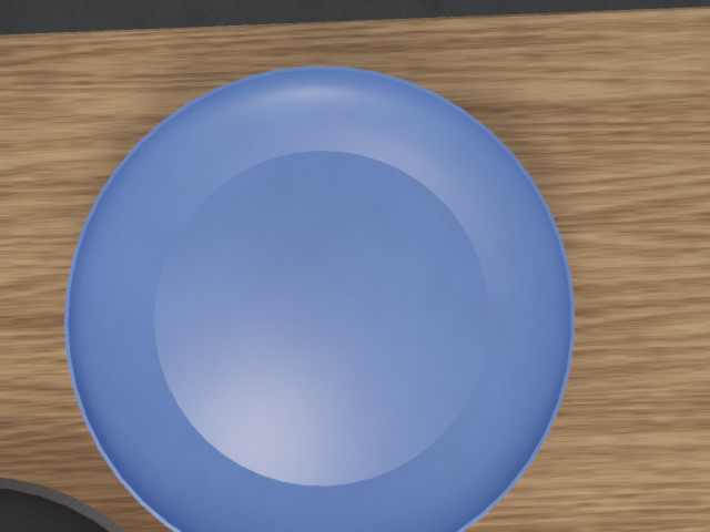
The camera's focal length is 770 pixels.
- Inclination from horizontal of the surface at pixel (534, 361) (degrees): 29
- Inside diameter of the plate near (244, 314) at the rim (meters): 0.209
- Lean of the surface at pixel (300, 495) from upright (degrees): 70
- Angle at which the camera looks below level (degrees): 84
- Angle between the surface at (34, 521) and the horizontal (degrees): 32
